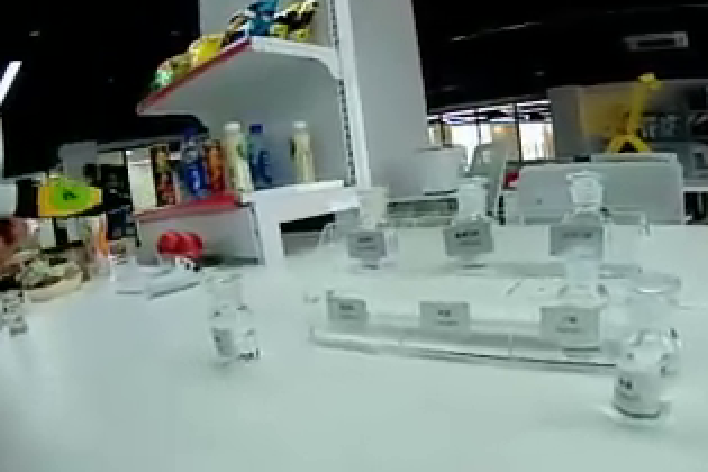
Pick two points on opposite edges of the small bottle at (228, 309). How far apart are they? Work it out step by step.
True size ≈ 8.8 cm
Edge pixels: (222, 273), (238, 360)
Size in pixels = √((238 - 222)² + (360 - 273)²) = 88 px
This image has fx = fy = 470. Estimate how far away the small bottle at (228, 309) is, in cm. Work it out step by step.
Depth = focal length × true size / size in pixels = 470 × 8.8 / 88 = 47.0 cm
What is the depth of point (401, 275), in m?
0.481
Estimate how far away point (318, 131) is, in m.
1.281
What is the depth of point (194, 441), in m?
0.318
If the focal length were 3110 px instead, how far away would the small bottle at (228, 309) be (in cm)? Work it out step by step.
Depth = focal length × true size / size in pixels = 3110 × 8.8 / 88 = 311.0 cm
